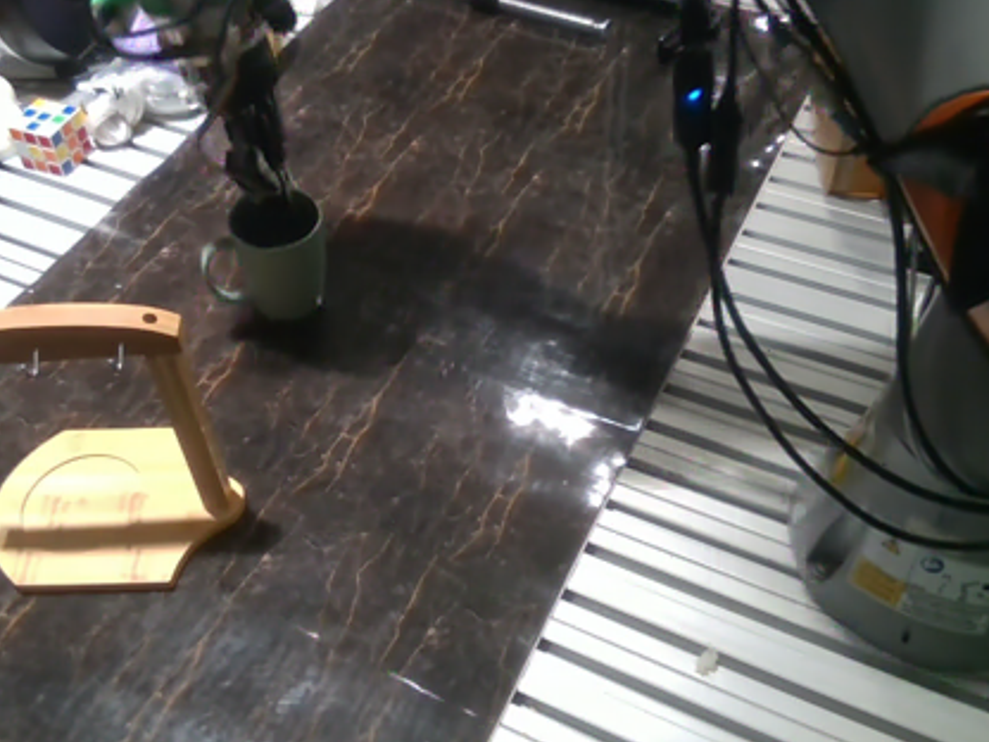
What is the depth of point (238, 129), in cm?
87.4
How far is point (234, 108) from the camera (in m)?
0.859
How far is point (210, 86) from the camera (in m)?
0.845
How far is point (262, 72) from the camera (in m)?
0.853
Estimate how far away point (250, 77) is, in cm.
84.7
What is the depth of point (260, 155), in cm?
91.6
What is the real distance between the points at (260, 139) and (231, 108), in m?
0.046
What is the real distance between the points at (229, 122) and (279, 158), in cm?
8.8
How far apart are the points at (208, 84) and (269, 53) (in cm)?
5.6
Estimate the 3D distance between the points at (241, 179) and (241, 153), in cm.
2.8
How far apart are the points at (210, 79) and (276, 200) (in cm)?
14.1
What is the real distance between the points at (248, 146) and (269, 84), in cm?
5.8
